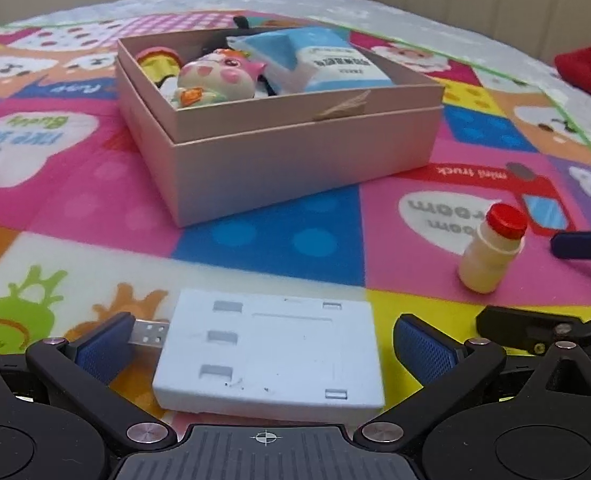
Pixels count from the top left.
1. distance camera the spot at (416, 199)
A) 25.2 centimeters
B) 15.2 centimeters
A
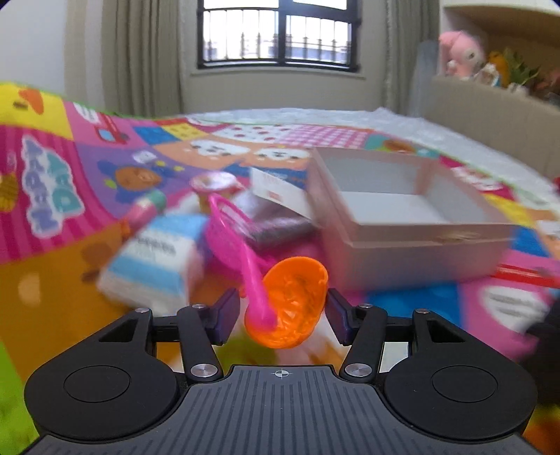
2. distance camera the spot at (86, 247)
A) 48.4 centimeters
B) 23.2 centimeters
B
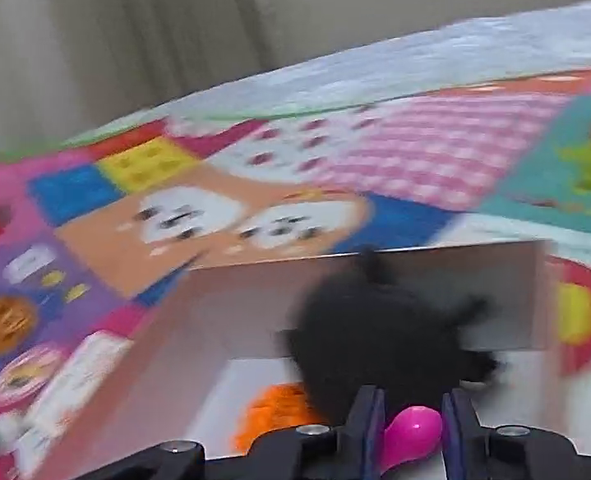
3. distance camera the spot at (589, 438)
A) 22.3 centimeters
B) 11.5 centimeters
A
